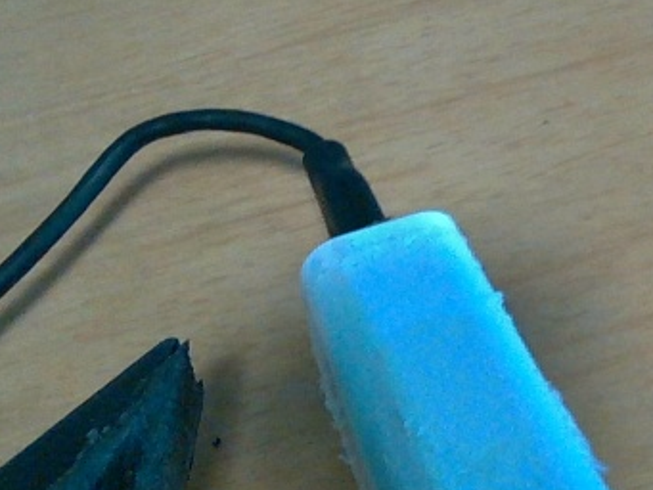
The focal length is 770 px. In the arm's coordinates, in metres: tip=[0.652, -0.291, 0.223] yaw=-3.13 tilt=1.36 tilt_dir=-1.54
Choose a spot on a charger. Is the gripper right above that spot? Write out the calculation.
Charger: pixel (464, 446)
Going straight down, the gripper lands at: (491, 378)
Error right in the picture ≈ -0.004 m
Error up in the picture ≈ -0.014 m
Picture right, in the arm's axes = (cos(yaw), sin(yaw)) = (cos(-3.13), sin(-3.13)) = (-1.000, -0.012)
Picture up, in the arm's axes = (-sin(yaw), cos(yaw)) = (0.012, -1.000)
Move = error right * picture right + error up * picture up = -0.004 * (-1.000, -0.012) + (-0.014) * (0.012, -1.000) = (0.004, 0.014) m
Goal = tip + move = (0.652, -0.291) + (0.004, 0.014) = (0.656, -0.277) m
Length of the move = sqrt(0.004^2 + 0.014^2) = 0.015 m
Lined up (within 0.02 m)? 0.015 < 0.02, so yes
